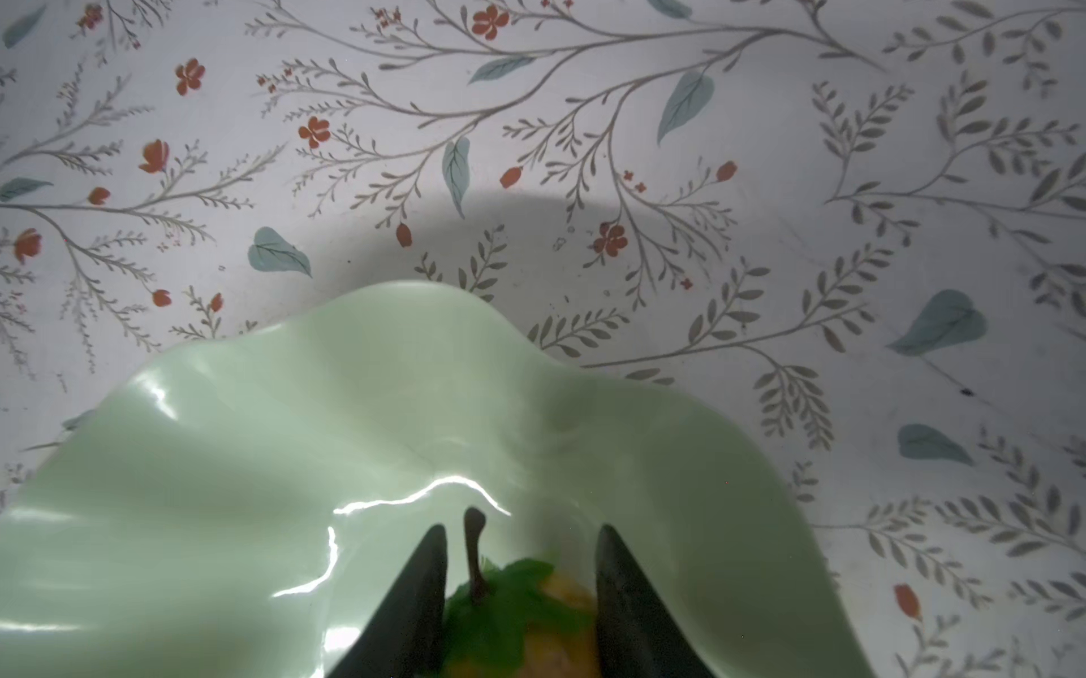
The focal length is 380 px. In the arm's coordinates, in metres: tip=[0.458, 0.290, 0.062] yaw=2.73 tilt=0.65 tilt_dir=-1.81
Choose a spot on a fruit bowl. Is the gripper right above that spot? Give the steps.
Fruit bowl: pixel (209, 538)
Where the gripper would land: (534, 505)
Offset right in the picture ≈ -0.100 m
Offset up in the picture ≈ -0.006 m
Picture right, in the arm's axes = (cos(yaw), sin(yaw)) = (cos(2.73), sin(2.73)) = (-0.916, 0.400)
Picture up, in the arm's axes = (-sin(yaw), cos(yaw)) = (-0.400, -0.916)
Move = offset right × picture right + offset up × picture up = -0.100 × (-0.916, 0.400) + (-0.006) × (-0.400, -0.916) = (0.094, -0.035) m
New position = tip + move = (0.458, 0.290) + (0.094, -0.035) = (0.552, 0.255) m
Length of the move = √(0.094² + (-0.035)²) = 0.100 m
Lined up (within 0.02 m)? 0.100 ≥ 0.02, so no
